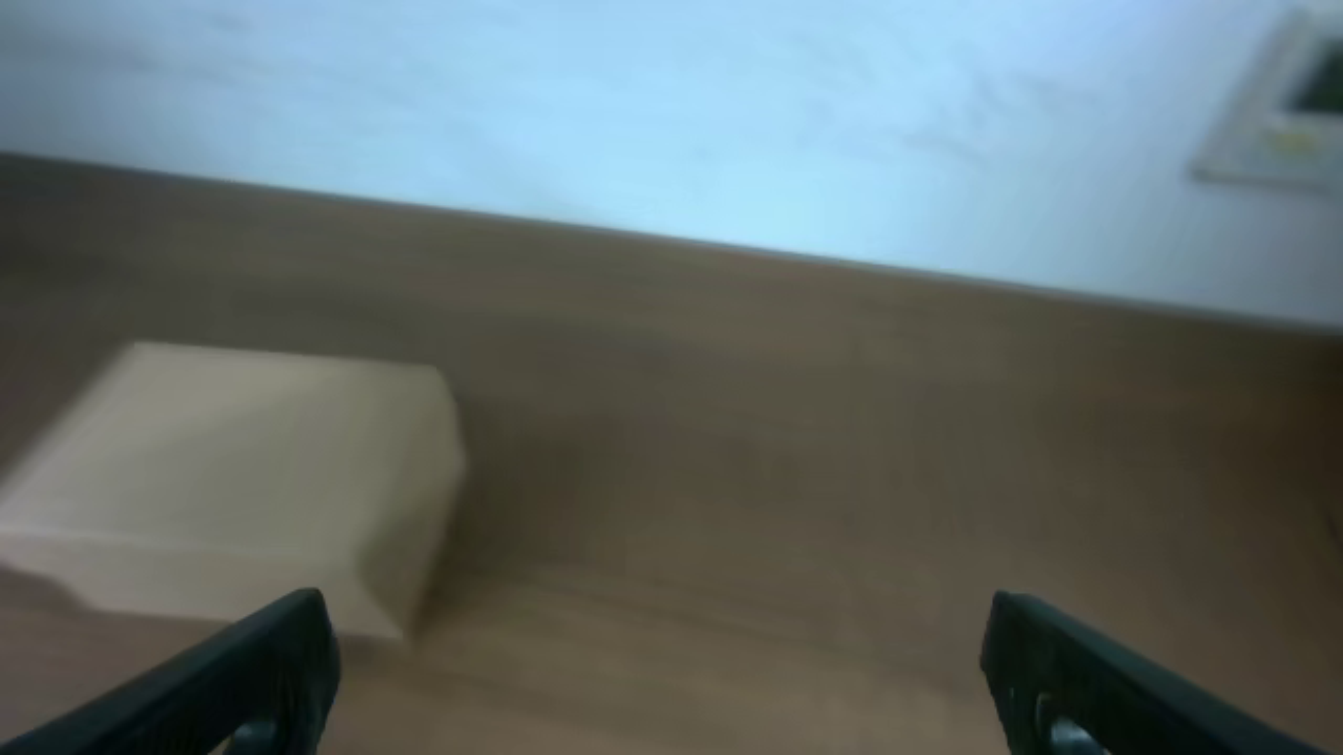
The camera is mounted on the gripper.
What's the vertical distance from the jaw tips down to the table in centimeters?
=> 31.9 centimetres.
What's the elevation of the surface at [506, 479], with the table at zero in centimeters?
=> 0.0 centimetres.
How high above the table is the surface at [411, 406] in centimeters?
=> 10.1 centimetres.
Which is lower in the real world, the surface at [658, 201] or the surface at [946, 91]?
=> The surface at [658, 201].
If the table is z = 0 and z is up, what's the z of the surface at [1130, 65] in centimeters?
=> 22.3 centimetres.
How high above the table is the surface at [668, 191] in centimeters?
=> 6.8 centimetres.
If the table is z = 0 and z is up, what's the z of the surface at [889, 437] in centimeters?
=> 0.0 centimetres.
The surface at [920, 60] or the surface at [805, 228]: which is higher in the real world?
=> The surface at [920, 60].
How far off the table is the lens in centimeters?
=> 41.0 centimetres.
